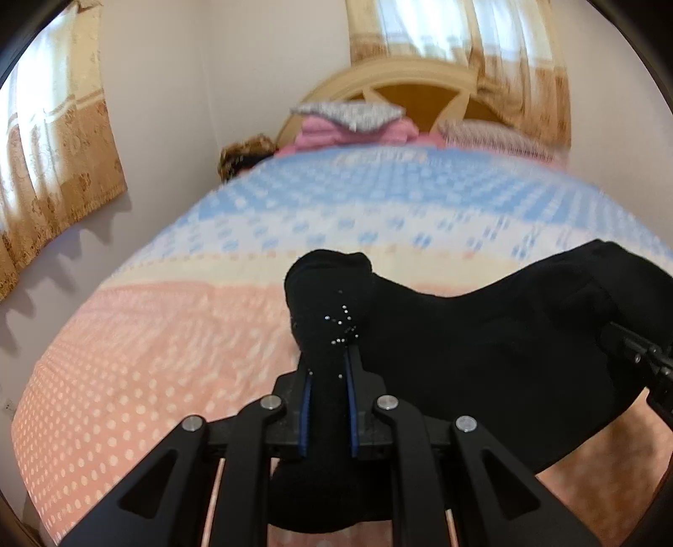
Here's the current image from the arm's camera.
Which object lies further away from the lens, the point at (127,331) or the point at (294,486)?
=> The point at (127,331) is more distant.
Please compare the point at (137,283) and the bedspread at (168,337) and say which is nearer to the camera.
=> It's the bedspread at (168,337).
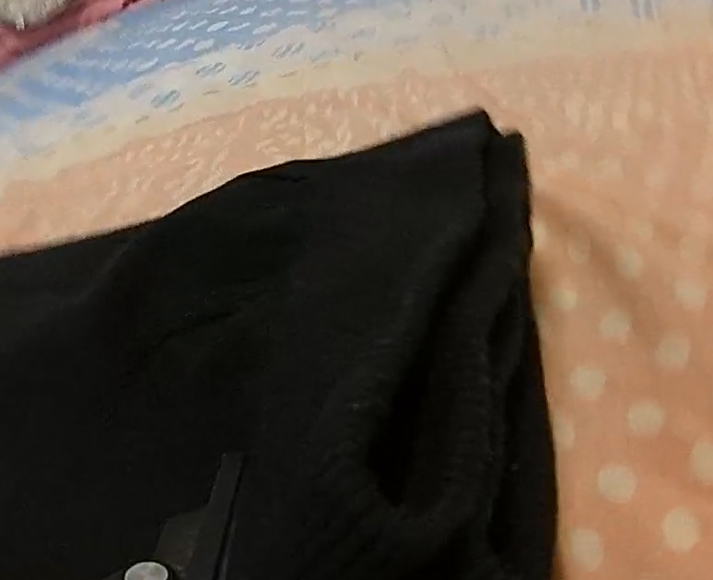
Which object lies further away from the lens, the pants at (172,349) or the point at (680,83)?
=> The point at (680,83) is more distant.
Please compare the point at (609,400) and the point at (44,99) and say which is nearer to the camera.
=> It's the point at (609,400).
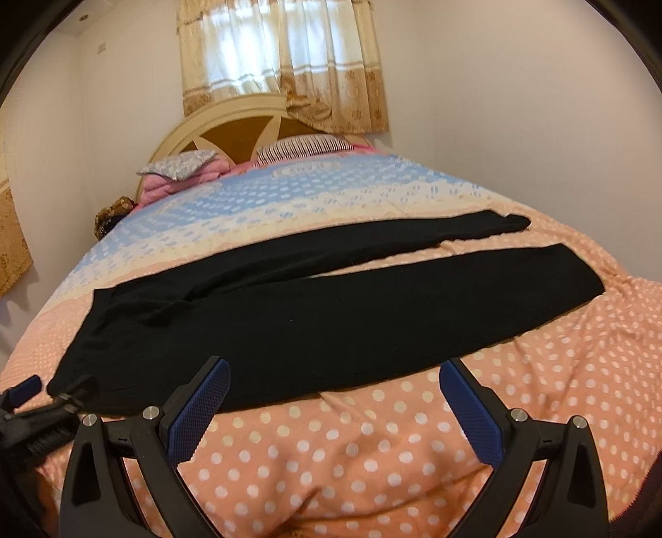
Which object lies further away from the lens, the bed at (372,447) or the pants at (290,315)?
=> The pants is more distant.
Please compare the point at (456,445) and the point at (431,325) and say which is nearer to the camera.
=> It's the point at (456,445).
